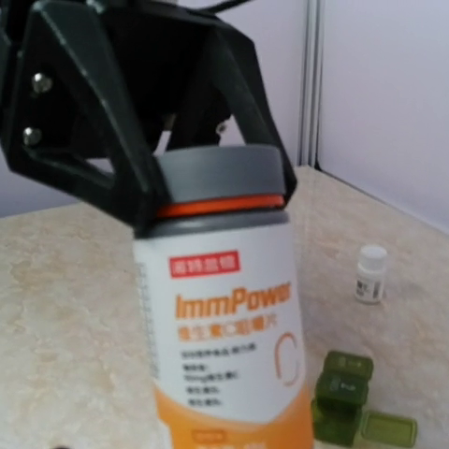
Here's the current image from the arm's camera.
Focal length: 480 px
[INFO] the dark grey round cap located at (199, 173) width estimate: 1.5 cm
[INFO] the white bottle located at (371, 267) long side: 6.5 cm
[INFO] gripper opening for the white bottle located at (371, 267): 3.0 cm
